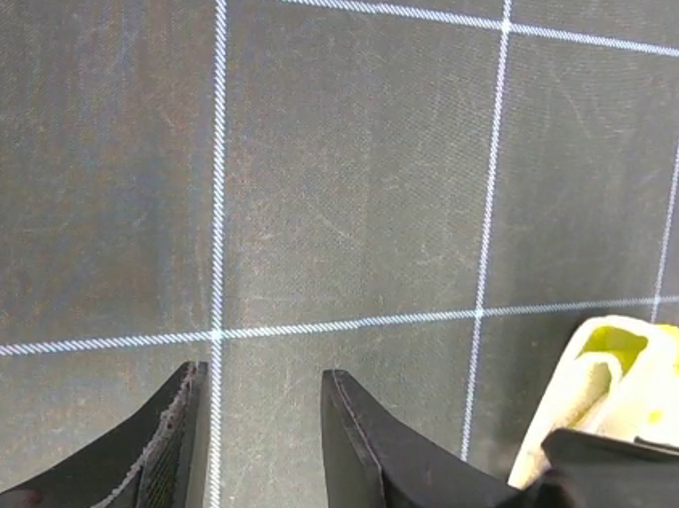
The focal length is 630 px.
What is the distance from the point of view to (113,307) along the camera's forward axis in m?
0.19

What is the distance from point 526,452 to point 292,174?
0.543 ft

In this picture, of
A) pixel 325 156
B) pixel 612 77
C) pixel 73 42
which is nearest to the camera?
pixel 73 42

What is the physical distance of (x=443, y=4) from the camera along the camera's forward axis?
230mm

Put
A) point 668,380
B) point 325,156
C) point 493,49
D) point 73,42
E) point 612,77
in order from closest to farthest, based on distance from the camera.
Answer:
point 73,42 < point 325,156 < point 493,49 < point 612,77 < point 668,380

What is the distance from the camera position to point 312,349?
0.22 meters

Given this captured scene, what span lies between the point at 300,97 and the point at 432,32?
0.182 feet

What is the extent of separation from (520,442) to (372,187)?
0.449 feet

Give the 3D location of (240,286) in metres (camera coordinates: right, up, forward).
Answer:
(-0.033, -0.011, 0.208)

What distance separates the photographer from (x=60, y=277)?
0.593ft

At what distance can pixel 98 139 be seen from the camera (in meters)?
0.18

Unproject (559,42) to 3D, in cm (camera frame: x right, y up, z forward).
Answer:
(8.3, 8.1, 25.7)

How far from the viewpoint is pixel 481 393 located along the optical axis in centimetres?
26.5

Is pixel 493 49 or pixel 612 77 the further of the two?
pixel 612 77

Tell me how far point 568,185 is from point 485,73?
6.2cm

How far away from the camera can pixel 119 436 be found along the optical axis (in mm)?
93

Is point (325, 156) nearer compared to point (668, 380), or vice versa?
point (325, 156)

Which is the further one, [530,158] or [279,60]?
[530,158]

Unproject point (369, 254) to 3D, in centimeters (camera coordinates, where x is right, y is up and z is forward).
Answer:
(1.0, -0.1, 23.0)

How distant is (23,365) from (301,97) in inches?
4.77

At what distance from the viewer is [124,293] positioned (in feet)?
0.62

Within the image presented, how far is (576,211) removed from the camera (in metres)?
0.28

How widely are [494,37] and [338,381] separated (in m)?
0.17
